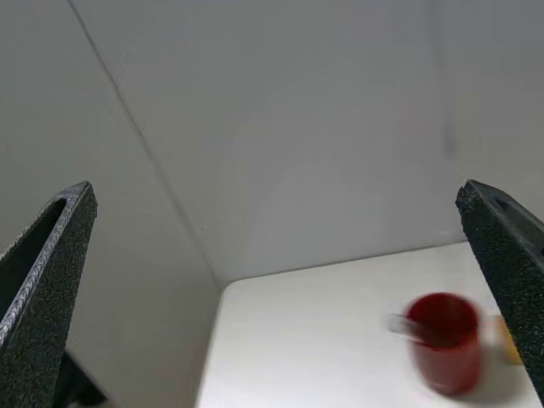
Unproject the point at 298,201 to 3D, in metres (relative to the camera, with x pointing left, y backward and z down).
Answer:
(-0.039, -0.703, -0.004)

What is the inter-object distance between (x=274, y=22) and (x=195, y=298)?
51.6 centimetres

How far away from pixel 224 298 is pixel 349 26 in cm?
46.3

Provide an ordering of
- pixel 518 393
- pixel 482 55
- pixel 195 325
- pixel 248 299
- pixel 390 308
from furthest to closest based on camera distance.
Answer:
1. pixel 195 325
2. pixel 248 299
3. pixel 390 308
4. pixel 482 55
5. pixel 518 393

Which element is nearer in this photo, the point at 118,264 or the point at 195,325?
the point at 118,264

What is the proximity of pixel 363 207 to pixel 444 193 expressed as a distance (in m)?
0.112

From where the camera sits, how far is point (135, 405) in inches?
44.76

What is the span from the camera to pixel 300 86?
23.66 inches

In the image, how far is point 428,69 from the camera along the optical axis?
573 mm

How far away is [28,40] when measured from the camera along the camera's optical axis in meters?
0.597

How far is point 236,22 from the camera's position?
561 mm

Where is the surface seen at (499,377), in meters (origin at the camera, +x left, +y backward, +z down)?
(-0.252, -0.531, 0.194)

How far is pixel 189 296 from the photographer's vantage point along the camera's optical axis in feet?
2.818

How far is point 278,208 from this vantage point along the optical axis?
28.23 inches

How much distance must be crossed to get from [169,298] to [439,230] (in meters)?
0.490

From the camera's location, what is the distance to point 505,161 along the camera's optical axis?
2.071ft

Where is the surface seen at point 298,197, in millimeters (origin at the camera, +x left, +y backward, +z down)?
(-39, -700, -9)

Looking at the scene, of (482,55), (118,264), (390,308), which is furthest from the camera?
(118,264)

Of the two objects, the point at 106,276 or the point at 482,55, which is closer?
the point at 482,55

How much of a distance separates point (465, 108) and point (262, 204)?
305 millimetres

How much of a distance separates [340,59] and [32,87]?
16.66 inches

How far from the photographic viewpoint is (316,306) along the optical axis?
2.305 feet
